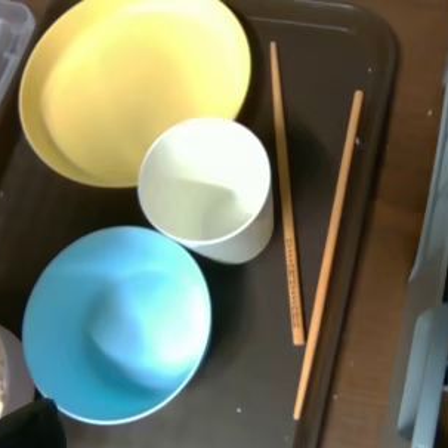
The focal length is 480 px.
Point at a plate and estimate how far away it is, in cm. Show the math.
Pixel: (138, 67)
Opposite edges: (19, 93), (246, 93)
Size in the image = 246 − 19 = 227 px
Real size ≈ 18.1 cm
Depth = focal length × real size ÷ size in the image = 480 × 18.1 ÷ 227 = 38.3 cm
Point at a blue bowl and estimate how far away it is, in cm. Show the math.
Pixel: (119, 311)
Opposite edges: (52, 260), (181, 389)
Size in the image = √((181 − 52)² + (389 − 260)²) = 182 px
Real size ≈ 11.6 cm
Depth = focal length × real size ÷ size in the image = 480 × 11.6 ÷ 182 = 30.6 cm
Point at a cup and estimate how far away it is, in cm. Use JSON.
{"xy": [203, 191], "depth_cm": 33.5}
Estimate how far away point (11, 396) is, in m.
0.30
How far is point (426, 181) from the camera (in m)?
0.34
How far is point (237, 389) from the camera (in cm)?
31.8
